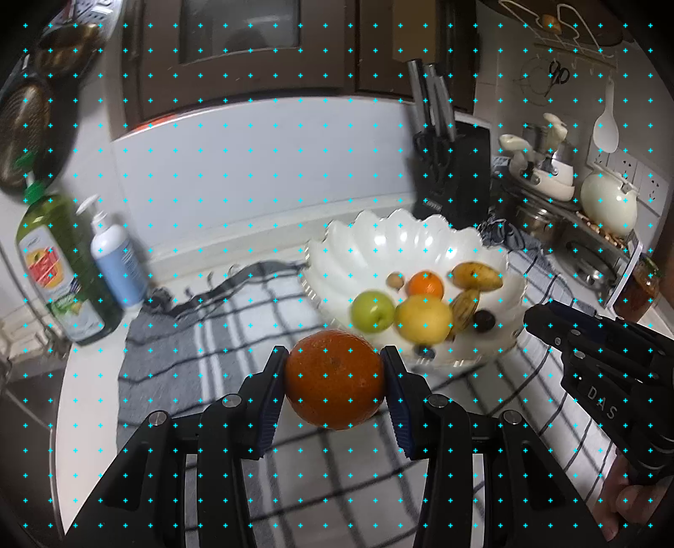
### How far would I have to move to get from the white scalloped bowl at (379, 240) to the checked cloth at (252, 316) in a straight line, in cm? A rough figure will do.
22cm.

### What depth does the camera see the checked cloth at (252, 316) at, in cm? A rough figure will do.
32cm.

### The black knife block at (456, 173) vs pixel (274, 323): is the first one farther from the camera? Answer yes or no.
Yes.

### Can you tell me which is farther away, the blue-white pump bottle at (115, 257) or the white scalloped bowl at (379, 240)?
The white scalloped bowl.

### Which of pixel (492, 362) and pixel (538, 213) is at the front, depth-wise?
Pixel (492, 362).

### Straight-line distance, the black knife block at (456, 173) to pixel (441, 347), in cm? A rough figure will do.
28cm.

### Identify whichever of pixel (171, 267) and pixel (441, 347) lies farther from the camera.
Pixel (171, 267).

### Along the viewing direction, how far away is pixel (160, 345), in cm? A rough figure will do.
27cm.

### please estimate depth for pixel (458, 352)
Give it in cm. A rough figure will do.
26cm.

